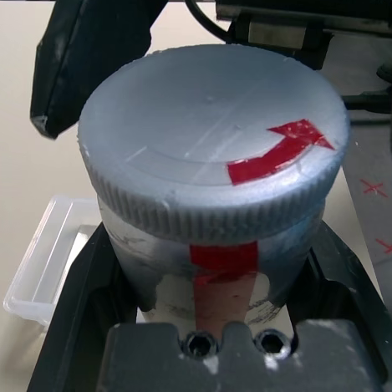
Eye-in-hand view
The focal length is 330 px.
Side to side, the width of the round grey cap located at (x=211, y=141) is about 5.2 cm.
